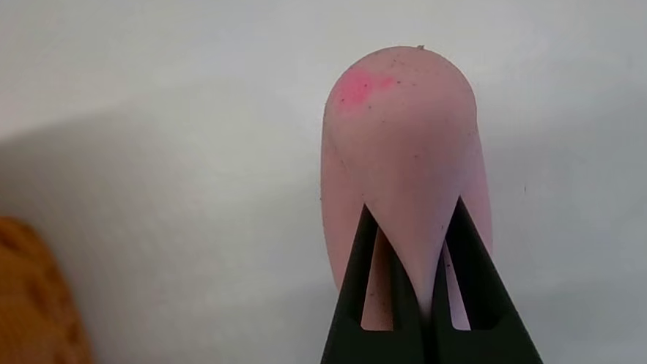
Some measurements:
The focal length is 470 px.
Determine whether the surface at <256, 78> is located at a distance greater than 0.34 m from the camera.
1. No 2. Yes
1. No
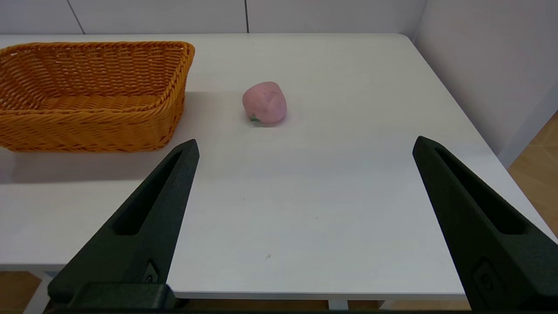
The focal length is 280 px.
Determine whether the surface at <16, 95> is located at a distance greater than 0.9 m from the camera.
1. No 2. Yes
1. No
